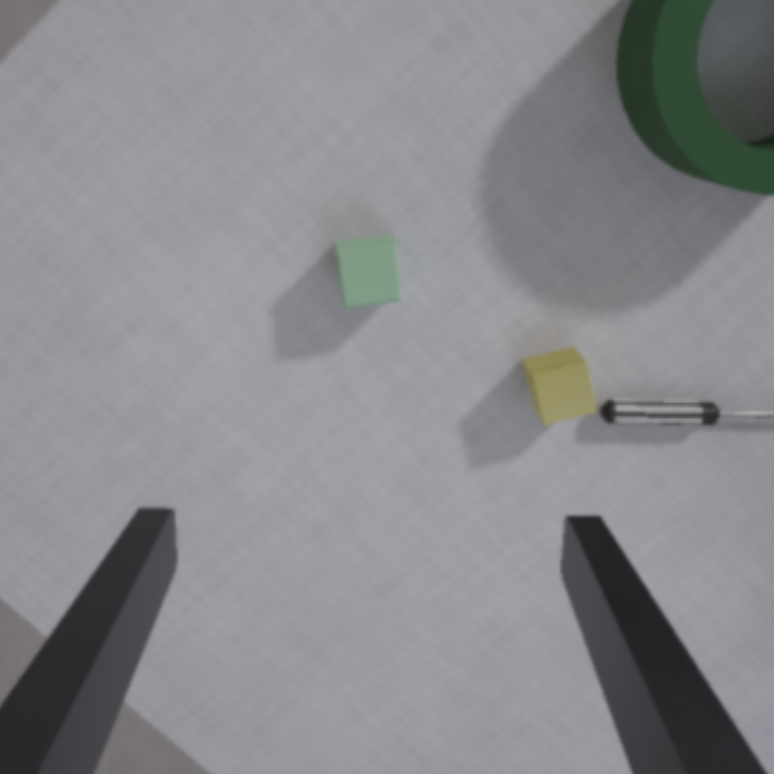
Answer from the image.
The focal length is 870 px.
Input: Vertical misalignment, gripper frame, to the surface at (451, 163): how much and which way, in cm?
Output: Offset is 4.5 centimetres up.
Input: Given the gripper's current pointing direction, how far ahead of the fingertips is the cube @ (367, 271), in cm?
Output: Close to 22.8 centimetres.
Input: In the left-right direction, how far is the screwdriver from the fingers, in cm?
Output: Approximately 14.8 centimetres right.
